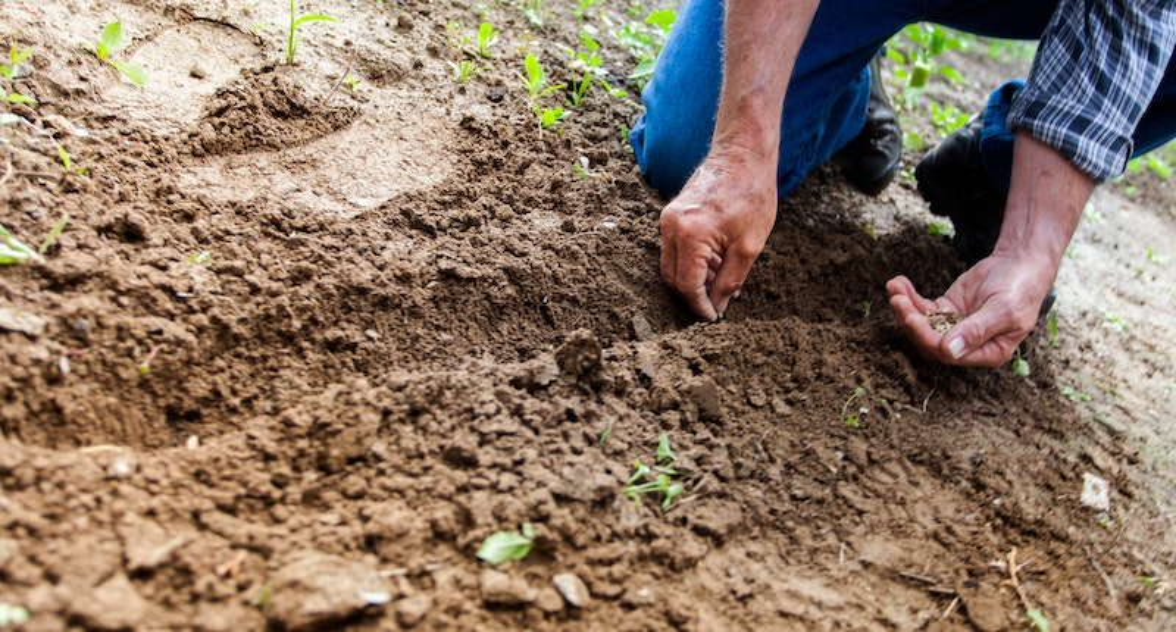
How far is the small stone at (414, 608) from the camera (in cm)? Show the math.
Opposite edges: (395, 606), (432, 606)
Real size ≈ 2.4 cm
Apparent size = 432 − 395 = 37 px
Focal length ≈ 1490 px
Distance = focal length × real size ÷ apparent size = 1490 × 2.4 ÷ 37 = 96.6 cm
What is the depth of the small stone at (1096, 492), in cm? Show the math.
Opposite edges: (1093, 474), (1093, 510)
Real size ≈ 2.9 cm
Apparent size = 510 − 474 = 36 px
Distance = focal length × real size ÷ apparent size = 1490 × 2.9 ÷ 36 = 120.0 cm
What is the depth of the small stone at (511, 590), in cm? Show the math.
Opposite edges: (479, 584), (536, 596)
Real size ≈ 3.9 cm
Apparent size = √((536 − 479)² + (596 − 584)²) = 58 px
Distance = focal length × real size ÷ apparent size = 1490 × 3.9 ÷ 58 = 100.2 cm
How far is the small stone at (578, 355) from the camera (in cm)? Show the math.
Opposite edges: (580, 328), (580, 377)
Real size ≈ 3.6 cm
Apparent size = 377 − 328 = 49 px
Distance = focal length × real size ÷ apparent size = 1490 × 3.6 ÷ 49 = 109.5 cm
